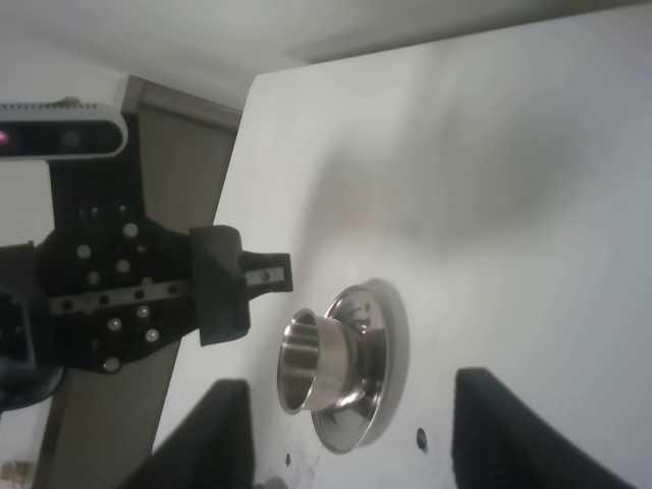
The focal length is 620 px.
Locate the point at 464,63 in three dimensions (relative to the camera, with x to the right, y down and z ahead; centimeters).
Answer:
(7.4, -10.0, 34.2)

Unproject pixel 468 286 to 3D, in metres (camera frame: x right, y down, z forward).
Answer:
(0.066, 0.019, 0.295)

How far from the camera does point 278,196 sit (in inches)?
23.34

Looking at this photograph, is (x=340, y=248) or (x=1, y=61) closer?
(x=340, y=248)

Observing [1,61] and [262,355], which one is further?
[1,61]

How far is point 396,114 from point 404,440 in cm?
20.4

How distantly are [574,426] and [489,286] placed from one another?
0.248ft

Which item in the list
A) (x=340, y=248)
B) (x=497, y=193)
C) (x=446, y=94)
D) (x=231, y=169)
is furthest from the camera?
(x=231, y=169)

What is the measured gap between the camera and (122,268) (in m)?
0.222

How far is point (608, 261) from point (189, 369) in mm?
613

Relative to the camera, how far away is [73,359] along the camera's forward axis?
0.710 feet

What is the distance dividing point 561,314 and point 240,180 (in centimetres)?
54.2

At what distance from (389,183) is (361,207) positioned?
0.037m

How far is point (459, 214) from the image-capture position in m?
0.315

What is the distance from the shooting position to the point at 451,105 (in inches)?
13.56

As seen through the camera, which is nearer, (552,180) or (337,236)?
(552,180)

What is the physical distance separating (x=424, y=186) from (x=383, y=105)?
0.097m

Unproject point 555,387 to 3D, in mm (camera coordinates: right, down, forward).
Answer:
(85, 53, 234)

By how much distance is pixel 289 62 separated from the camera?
62.9 centimetres

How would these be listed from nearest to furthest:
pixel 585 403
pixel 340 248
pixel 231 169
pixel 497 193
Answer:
pixel 585 403 → pixel 497 193 → pixel 340 248 → pixel 231 169

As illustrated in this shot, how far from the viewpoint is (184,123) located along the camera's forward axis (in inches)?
35.02

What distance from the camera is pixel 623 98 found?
0.236 m

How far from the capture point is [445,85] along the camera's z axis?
35.6 cm
